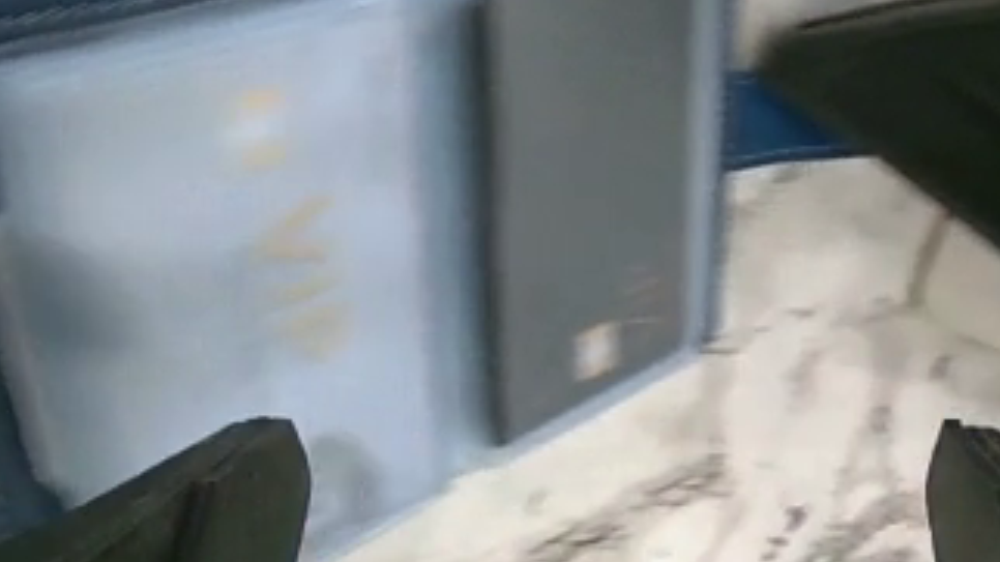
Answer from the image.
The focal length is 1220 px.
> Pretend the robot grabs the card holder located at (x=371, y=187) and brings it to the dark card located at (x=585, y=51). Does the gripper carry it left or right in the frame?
right
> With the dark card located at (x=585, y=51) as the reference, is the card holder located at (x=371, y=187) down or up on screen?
down
